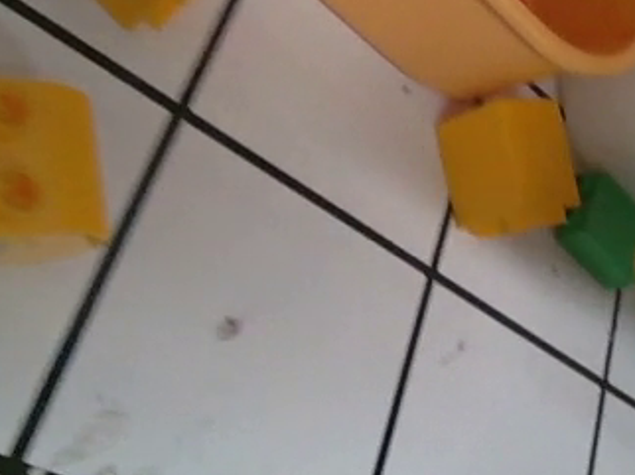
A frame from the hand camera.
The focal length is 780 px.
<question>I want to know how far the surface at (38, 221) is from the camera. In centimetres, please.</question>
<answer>about 15.5 centimetres</answer>
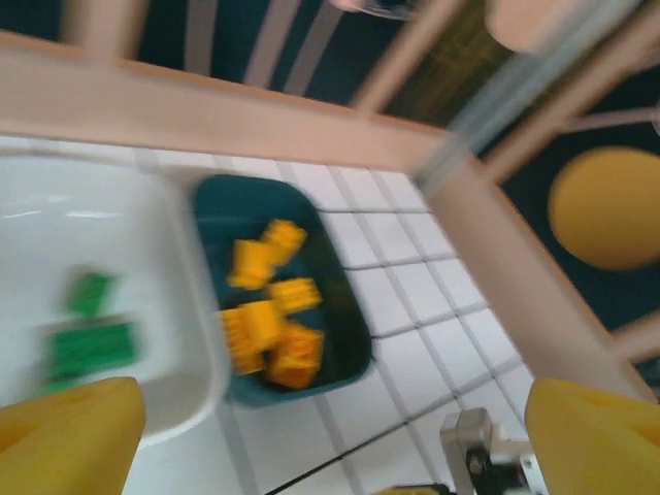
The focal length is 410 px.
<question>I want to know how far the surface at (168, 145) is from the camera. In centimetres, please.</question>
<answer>about 49.9 centimetres</answer>
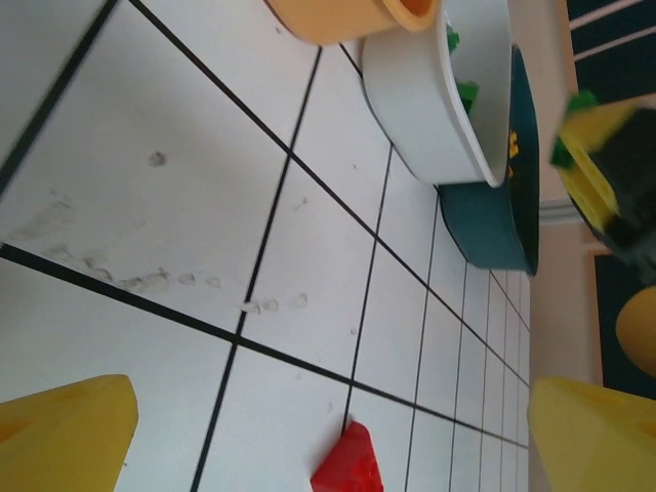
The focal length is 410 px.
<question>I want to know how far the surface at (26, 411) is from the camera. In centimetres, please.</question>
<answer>about 7.2 centimetres</answer>
